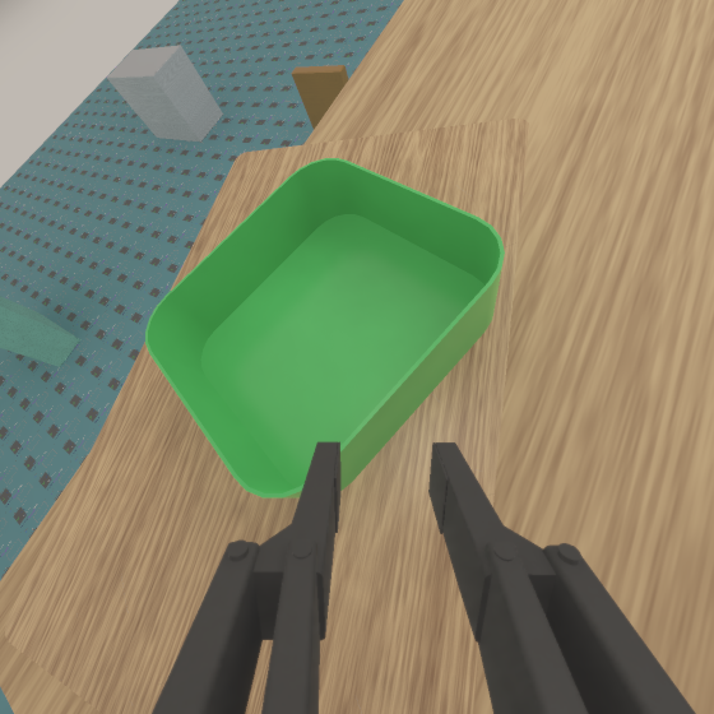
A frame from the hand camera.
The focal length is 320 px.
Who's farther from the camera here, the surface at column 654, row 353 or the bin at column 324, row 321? bin at column 324, row 321
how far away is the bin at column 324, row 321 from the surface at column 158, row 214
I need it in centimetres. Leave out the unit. 237.3
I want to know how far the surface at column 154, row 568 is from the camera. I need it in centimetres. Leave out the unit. 25.0
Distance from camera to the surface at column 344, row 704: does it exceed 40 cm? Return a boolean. false
